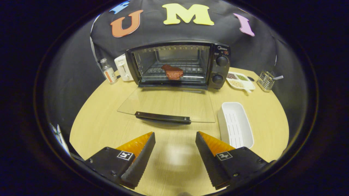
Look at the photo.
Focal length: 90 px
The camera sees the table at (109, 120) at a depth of 0.242 metres.
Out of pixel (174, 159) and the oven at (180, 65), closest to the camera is pixel (174, 159).
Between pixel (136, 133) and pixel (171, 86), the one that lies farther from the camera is pixel (171, 86).
